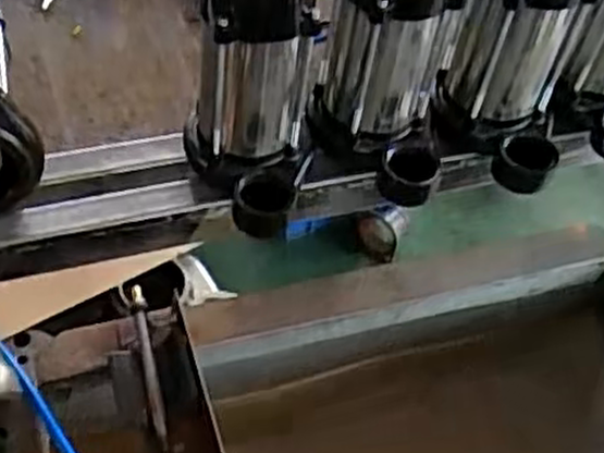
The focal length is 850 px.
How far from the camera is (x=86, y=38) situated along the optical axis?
0.927 m

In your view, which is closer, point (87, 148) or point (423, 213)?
point (87, 148)

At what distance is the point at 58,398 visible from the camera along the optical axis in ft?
2.212

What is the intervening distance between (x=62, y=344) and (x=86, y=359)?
0.079 ft

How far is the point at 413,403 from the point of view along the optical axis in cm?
86.5

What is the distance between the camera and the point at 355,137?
0.812 meters

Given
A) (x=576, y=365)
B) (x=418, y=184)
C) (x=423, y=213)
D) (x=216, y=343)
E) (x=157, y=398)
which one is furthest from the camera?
(x=423, y=213)

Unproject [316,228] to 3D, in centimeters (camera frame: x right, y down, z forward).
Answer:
(2.7, 0.2, 177.7)

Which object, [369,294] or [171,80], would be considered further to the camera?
[171,80]

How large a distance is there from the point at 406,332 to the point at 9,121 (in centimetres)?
40.8

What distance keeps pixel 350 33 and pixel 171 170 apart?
0.212 metres

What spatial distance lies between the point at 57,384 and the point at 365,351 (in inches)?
11.25

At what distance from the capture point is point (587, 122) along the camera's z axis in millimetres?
925

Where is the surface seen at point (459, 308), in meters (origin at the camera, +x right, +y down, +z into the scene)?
(0.141, 0.073, 0.797)

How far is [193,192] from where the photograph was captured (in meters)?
0.801

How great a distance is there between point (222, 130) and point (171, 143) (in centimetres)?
8.0

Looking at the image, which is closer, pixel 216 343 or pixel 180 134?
pixel 216 343

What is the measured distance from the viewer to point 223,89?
0.725 m

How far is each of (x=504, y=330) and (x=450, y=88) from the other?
0.246m

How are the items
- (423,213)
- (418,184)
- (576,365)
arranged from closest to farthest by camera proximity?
(418,184), (576,365), (423,213)

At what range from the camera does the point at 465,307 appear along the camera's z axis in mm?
799

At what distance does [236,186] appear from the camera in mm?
750

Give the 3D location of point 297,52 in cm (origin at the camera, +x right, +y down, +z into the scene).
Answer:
(-0.4, -14.5, 70.6)
